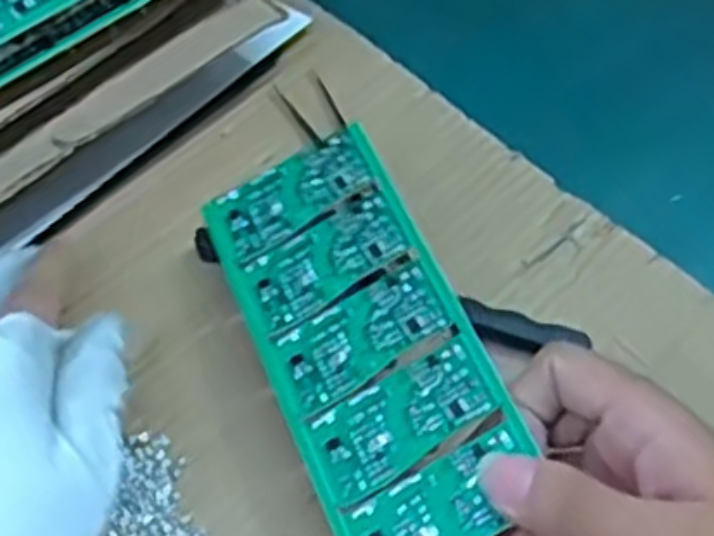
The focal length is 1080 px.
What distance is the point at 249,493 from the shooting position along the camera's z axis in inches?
16.28

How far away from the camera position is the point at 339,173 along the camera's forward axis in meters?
0.434

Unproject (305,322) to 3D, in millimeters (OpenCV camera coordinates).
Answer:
(-19, 20, 409)

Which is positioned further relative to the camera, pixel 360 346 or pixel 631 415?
pixel 360 346

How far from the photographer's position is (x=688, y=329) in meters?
0.432

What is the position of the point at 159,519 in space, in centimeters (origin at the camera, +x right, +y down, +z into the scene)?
(-7.1, 9.1, 40.9)

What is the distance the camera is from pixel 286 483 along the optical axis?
0.413m

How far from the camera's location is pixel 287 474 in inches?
16.32

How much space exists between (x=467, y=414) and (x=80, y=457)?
5.09 inches

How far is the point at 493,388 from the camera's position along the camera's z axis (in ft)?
1.230

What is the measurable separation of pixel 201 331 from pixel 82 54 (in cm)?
12.5

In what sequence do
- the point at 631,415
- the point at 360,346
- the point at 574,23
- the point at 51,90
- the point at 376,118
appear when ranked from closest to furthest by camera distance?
the point at 631,415 → the point at 360,346 → the point at 51,90 → the point at 376,118 → the point at 574,23

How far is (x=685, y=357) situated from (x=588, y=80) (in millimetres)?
191

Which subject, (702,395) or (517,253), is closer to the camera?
(702,395)

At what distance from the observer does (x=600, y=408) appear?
35.4 centimetres

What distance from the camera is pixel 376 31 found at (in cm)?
58.8

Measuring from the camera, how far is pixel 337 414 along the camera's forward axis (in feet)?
1.278

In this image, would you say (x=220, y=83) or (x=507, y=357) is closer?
(x=507, y=357)

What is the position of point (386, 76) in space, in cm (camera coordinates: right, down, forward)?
(1.4, -9.0, 50.9)

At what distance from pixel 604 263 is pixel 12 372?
0.233 metres

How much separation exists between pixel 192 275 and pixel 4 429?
11.6cm

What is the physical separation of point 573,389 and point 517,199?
0.132m

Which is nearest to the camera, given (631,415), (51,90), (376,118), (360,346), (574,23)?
(631,415)
